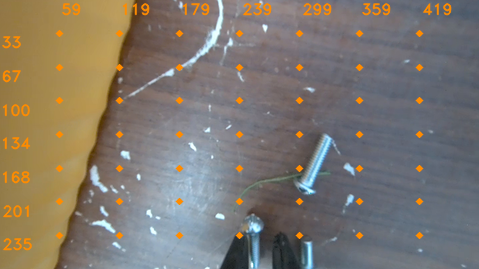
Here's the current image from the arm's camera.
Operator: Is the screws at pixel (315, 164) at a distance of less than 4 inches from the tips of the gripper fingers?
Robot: yes
